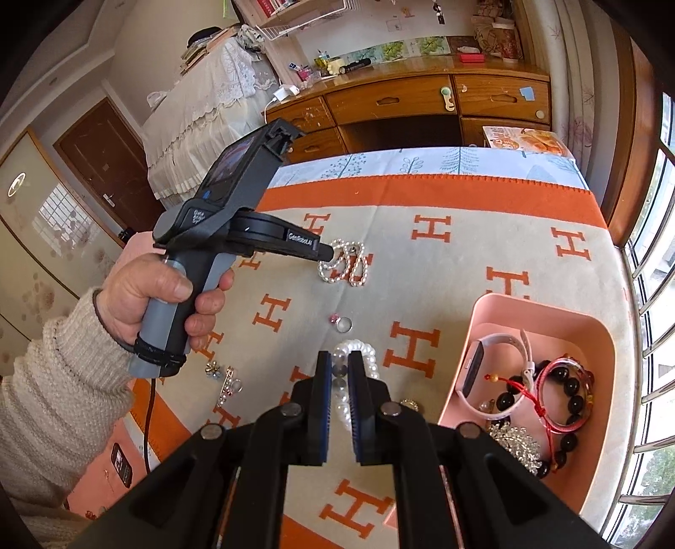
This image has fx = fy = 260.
Range to the spot at pixel (184, 160)? In cm, please. Tell me briefly.
=> Around 128.7 centimeters.
Range to the pink stone at (342, 323)? In cm, please. Tell me briefly.
=> Around 25.9 centimeters.
Range to the wooden desk at (422, 106)? In cm, please. Tell me briefly.
=> Around 69.1 centimeters.
Range to the spot at pixel (485, 207)? In cm, please. Tell me briefly.
=> Around 26.9 centimeters.
Range to the pink tray at (544, 313)? In cm, please. Tell me briefly.
=> Around 14.9 centimeters.
Range to the spot at pixel (262, 447)? In cm, please. Tell me briefly.
=> Around 6.1 centimeters.
Tell me the distance between the camera and the spot at pixel (281, 417). In cm, please. Tell me briefly.
=> Roughly 7.5 centimeters from the viewpoint.
Depth reading at the spot at pixel (272, 88)? In cm, please. Tell me briefly.
=> Somewhere near 100.5 centimeters.
